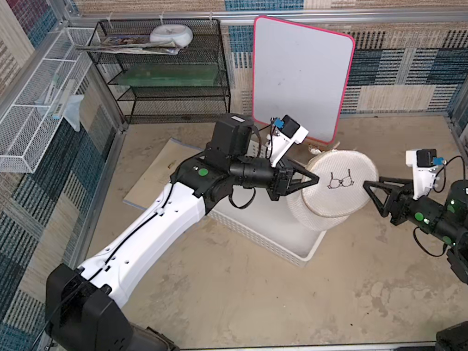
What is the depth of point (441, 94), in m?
1.214
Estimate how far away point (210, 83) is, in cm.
95.7
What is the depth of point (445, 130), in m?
1.212
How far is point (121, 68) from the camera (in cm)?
106.8
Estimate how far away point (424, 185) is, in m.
0.651
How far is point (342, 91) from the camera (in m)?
0.960
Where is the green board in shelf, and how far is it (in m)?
(133, 75), 1.005 m
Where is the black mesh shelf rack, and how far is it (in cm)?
(158, 74), 101.4 cm
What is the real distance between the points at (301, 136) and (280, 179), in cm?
8.5
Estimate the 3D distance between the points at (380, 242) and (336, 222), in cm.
22.4
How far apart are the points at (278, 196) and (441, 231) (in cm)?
29.3
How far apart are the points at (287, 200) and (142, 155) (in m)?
0.596
